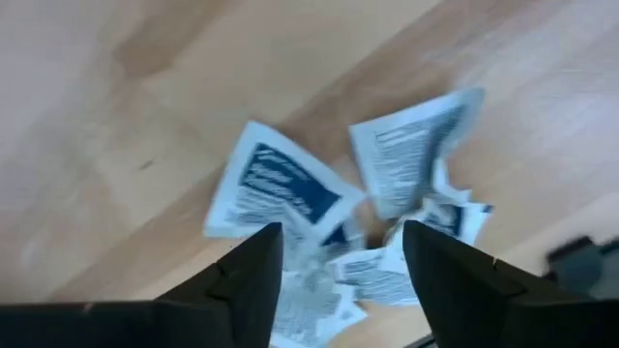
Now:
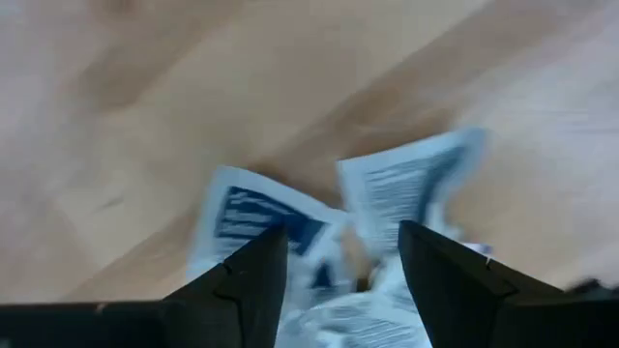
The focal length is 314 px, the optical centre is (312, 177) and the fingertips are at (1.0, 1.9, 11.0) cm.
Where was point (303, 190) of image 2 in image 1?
[319, 156]
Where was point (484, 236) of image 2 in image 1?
[485, 194]
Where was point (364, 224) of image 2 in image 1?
[375, 183]
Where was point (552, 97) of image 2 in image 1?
[546, 56]
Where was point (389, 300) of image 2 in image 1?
[399, 255]
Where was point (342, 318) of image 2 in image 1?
[354, 272]
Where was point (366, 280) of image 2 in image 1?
[377, 238]
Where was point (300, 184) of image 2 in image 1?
[317, 142]
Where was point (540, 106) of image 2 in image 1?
[534, 66]
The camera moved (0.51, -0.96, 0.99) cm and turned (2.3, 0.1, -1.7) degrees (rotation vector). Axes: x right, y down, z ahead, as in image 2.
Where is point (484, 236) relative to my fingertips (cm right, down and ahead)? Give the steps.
Same point in image 1: (485, 194)
Lens distortion: small
With the camera's turn undone = (485, 194) rotated by (-2.3, -0.1, 1.7) degrees = (484, 212)
Disparity in y = 212 - 236 = -24 px
Pixels from centre = 212 - 177 = 35 px
Depth = (focal length * move down - pixels from centre * move ahead) / disparity = (314 * (-0.96) - 35 * 0.99) / (-24) = (-301.44 - 34.65) / (-24) = -336.09 / (-24) = 14.0 cm
Right of the camera = (x - centre x) * depth / focal length = (484 - 312) * 14.0 / 314 = 7.7 cm
Down from the camera = (y - centre y) * depth / focal length = (236 - 177) * 14.0 / 314 = 2.6 cm
From the fingertips = (right, down, depth) - fingertips = (7.7, 2.6, 14.0) - (1.0, 1.9, 11.0) = (6.7, 0.7, 3.0) cm
Would the fingertips close on that exact spot? no
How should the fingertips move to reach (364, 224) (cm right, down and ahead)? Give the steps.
Same point in image 1: (375, 183)
Lens distortion: small
With the camera's turn undone = (375, 183) rotated by (-2.3, -0.1, 1.7) degrees = (374, 197)
Disparity in y = 197 - 224 = -27 px
Pixels from centre = 197 - 177 = 20 px
Depth = (focal length * move down - pixels from centre * move ahead) / disparity = (314 * (-0.96) - 20 * 0.99) / (-27) = (-301.44 - 19.8) / (-27) = -321.24 / (-27) = 11.9 cm
Right of the camera = (x - centre x) * depth / focal length = (364 - 312) * 11.9 / 314 = 2.0 cm
Down from the camera = (y - centre y) * depth / focal length = (224 - 177) * 11.9 / 314 = 1.8 cm
From the fingertips = (right, down, depth) - fingertips = (2.0, 1.8, 11.9) - (1.0, 1.9, 11.0) = (1.0, -0.1, 0.9) cm
Would the fingertips close on that exact spot? maybe
